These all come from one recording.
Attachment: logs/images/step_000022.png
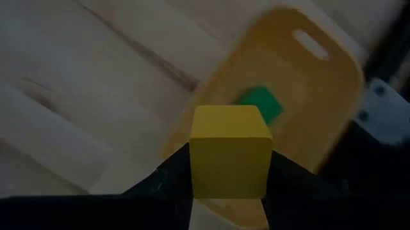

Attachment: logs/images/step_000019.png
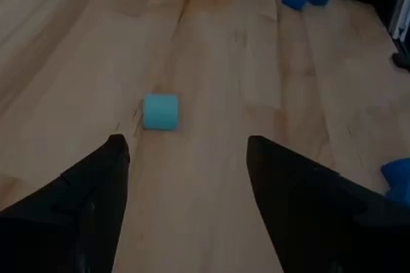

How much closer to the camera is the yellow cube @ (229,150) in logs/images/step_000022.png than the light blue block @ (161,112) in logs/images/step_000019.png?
20.0cm
